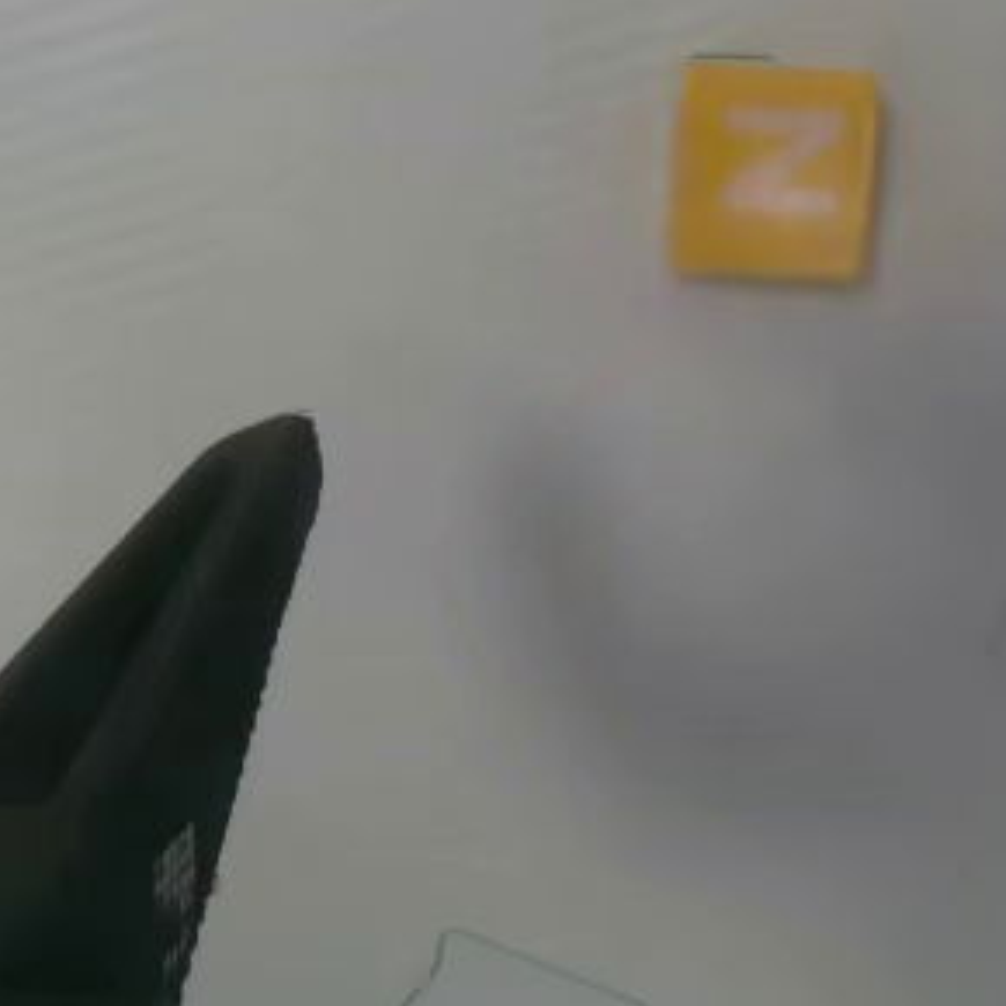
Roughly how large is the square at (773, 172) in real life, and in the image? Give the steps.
Physical size ≈ 3.0 cm
Edges: (768, 275), (779, 67)
Apparent size = √((779 - 768)² + (275 - 67)²) = 208 px
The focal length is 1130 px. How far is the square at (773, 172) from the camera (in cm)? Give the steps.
Distance from the camera = focal length · physical size / apparent size = 1130 · 3.0 / 208 = 16.3 cm
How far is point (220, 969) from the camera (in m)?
0.23
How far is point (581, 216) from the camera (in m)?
0.18
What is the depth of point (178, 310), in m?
0.18
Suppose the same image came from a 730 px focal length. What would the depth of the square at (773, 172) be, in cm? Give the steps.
Distance from the camera = focal length · physical size / apparent size = 730 · 3.0 / 208 = 10.5 cm
